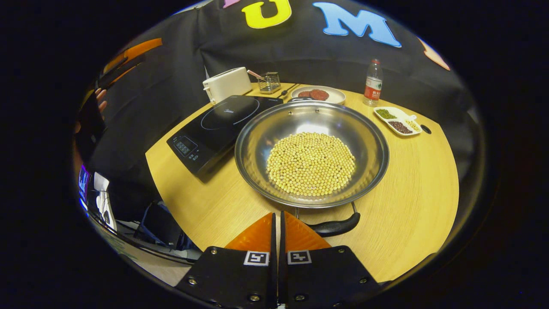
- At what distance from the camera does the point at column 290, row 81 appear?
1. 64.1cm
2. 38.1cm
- 1
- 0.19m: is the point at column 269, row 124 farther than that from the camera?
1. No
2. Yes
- 2
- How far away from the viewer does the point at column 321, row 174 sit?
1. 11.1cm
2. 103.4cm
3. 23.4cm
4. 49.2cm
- 3
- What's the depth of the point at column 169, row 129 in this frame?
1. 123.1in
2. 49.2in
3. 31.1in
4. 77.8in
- 3
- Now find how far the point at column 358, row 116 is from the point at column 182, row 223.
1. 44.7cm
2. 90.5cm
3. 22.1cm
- 1
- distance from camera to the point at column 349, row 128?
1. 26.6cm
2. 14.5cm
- 1
